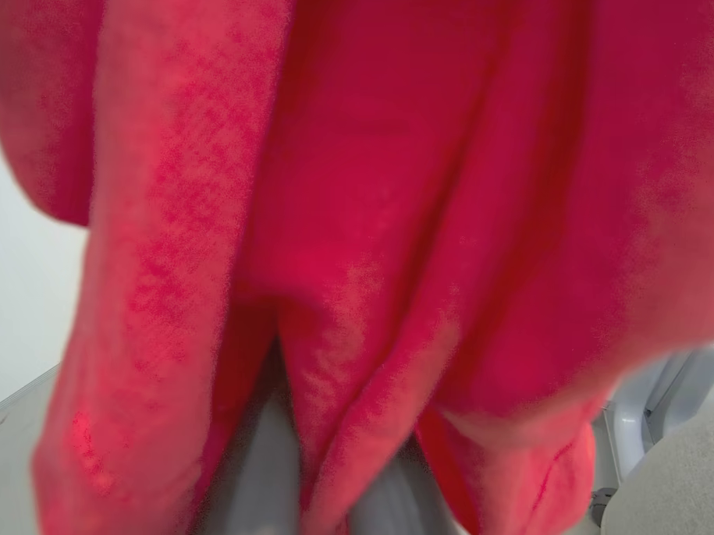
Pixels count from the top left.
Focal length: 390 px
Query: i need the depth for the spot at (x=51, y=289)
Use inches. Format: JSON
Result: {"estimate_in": 23.8}
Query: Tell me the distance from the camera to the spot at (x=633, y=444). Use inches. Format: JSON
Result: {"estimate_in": 24.0}
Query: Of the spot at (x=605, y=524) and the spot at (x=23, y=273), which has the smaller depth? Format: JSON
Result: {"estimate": "spot at (x=605, y=524)"}
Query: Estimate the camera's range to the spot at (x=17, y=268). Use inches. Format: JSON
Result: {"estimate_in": 21.3}
